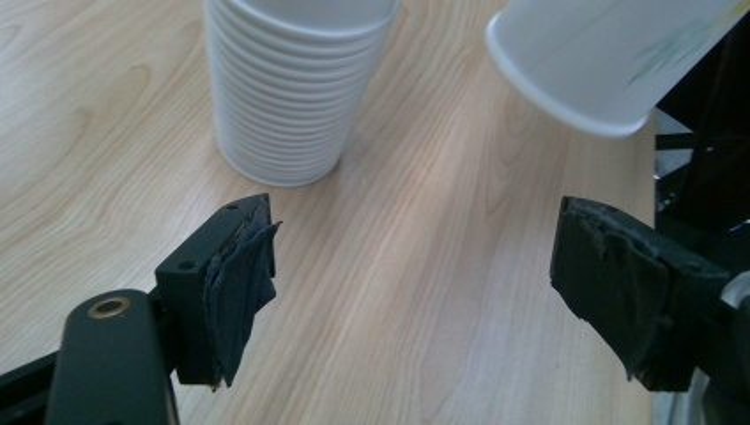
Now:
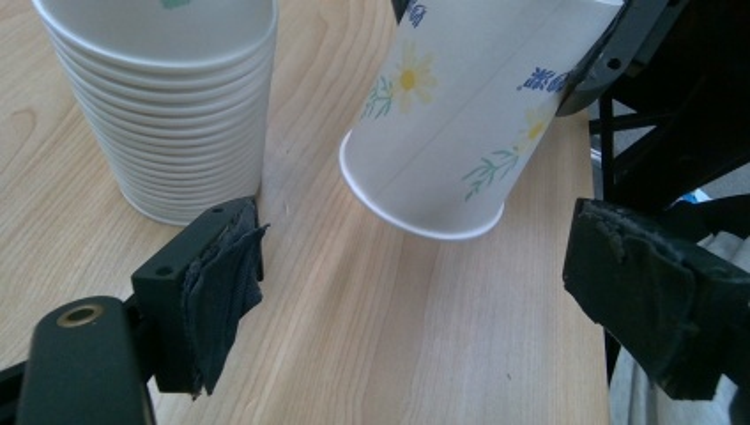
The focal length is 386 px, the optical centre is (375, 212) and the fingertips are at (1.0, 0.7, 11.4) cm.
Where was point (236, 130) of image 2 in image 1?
[341, 100]
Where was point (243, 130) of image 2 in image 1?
[346, 101]
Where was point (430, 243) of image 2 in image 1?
[493, 229]
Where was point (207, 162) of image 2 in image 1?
[310, 126]
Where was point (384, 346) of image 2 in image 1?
[444, 319]
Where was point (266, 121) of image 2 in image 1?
[361, 97]
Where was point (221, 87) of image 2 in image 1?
[338, 59]
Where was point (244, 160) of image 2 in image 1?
[341, 129]
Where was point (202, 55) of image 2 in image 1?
[328, 26]
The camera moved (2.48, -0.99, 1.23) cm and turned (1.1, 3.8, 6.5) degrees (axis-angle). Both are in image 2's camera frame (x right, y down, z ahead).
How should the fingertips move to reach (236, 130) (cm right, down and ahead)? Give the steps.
Match in image 1: (341, 100)
Lens distortion: small
With the camera's turn undone = (341, 100) rotated by (-1.1, -3.8, -6.5) degrees = (303, 113)
Shift in x = 303 − 236 = 67 px
Pixels from centre = 303 − 375 = -72 px
Depth = (focal length × move right − pixels from centre × move ahead) / shift = (386 × 2.48 − (-72) × 1.23) / 67 = (957.28 − (-88.56)) / 67 = 1045.84 / 67 = 15.6 cm
Right of the camera = (x − centre x) × depth / focal length = (236 − 375) × 15.6 / 386 = -5.6 cm
Down from the camera = (y − centre y) × depth / focal length = (130 − 212) × 15.6 / 386 = -3.3 cm
From the fingertips = (right, down, depth) − fingertips = (-5.6, -3.3, 15.6) − (1.0, 0.7, 11.4) = (-6.6, -4.0, 4.2) cm
Between the fingers? no
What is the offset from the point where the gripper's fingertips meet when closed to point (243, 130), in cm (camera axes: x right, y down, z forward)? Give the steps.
Match in image 1: (346, 101)
Lens distortion: small
With the camera's turn undone = (346, 101) rotated by (-1.1, -3.8, -6.5) degrees = (308, 114)
Shift in x = 308 − 243 = 65 px
Pixels from centre = 308 − 375 = -67 px
Depth = (focal length × move right − pixels from centre × move ahead) / shift = (386 × 2.48 − (-67) × 1.23) / 65 = (957.28 − (-82.41)) / 65 = 1039.69 / 65 = 16.0 cm
Right of the camera = (x − centre x) × depth / focal length = (243 − 375) × 16.0 / 386 = -5.5 cm
Down from the camera = (y − centre y) × depth / focal length = (130 − 212) × 16.0 / 386 = -3.4 cm
From the fingertips = (right, down, depth) − fingertips = (-5.5, -3.4, 16.0) − (1.0, 0.7, 11.4) = (-6.5, -4.1, 4.6) cm
Between the fingers? no
